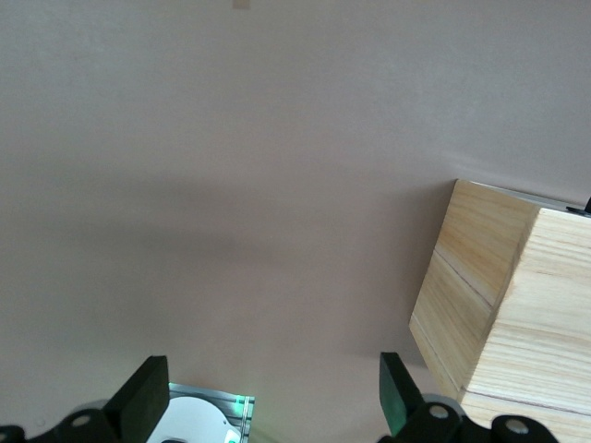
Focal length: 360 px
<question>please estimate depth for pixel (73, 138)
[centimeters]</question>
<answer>53.4 cm</answer>
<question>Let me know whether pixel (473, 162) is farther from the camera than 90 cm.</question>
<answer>no</answer>
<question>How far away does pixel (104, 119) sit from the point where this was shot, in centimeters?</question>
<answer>52.4 cm</answer>
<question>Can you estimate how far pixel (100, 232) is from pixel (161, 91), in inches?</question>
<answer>9.6 in</answer>
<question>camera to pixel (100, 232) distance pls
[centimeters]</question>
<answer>57.3 cm</answer>
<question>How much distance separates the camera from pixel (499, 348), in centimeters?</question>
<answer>36.5 cm</answer>
